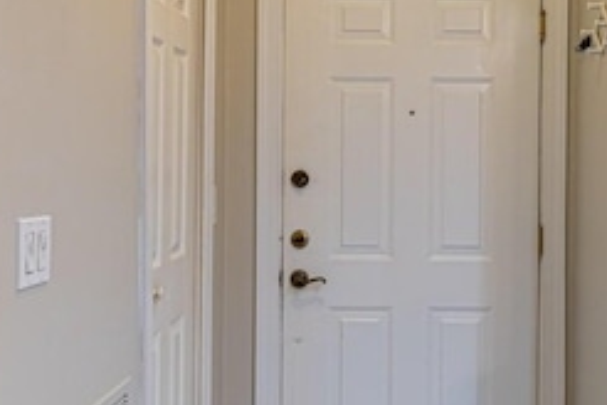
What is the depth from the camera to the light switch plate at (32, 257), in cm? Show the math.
Opposite edges: (34, 216), (34, 287)
True size across the line of sight ≈ 12.3 cm
Size in the image = 287 − 216 = 71 px
Focal length ≈ 810 px
Distance = focal length × true size ÷ size in the image = 810 × 12.3 ÷ 71 = 140.3 cm
